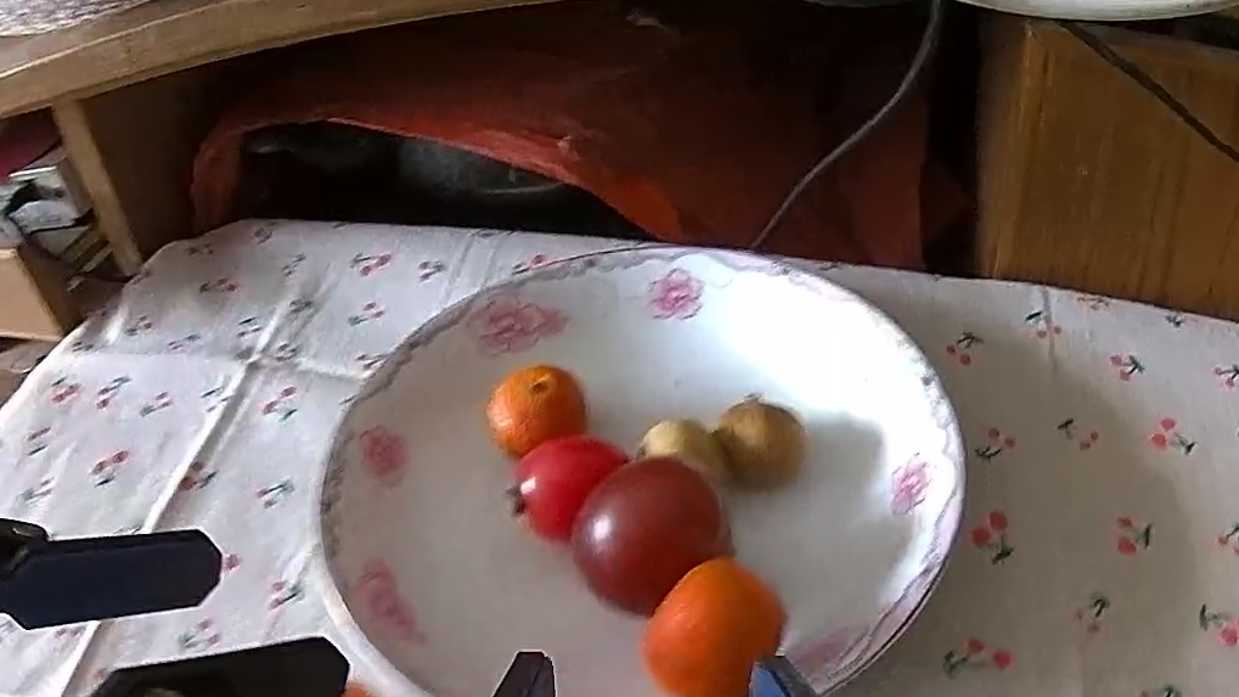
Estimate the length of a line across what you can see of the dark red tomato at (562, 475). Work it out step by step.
True span ~ 3.0 cm
Opposite edges: (527, 522), (591, 437)
Span in the image = sqrt((591 - 527)**2 + (522 - 437)**2) = 106 px
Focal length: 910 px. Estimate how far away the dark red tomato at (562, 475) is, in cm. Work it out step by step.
Depth = focal length * true span / span in the image = 910 * 3.0 / 106 = 25.8 cm
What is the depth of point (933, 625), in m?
0.237
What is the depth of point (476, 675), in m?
0.226
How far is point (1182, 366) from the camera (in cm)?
27.7
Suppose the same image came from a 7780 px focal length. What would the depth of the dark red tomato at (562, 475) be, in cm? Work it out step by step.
Depth = focal length * true span / span in the image = 7780 * 3.0 / 106 = 220.2 cm
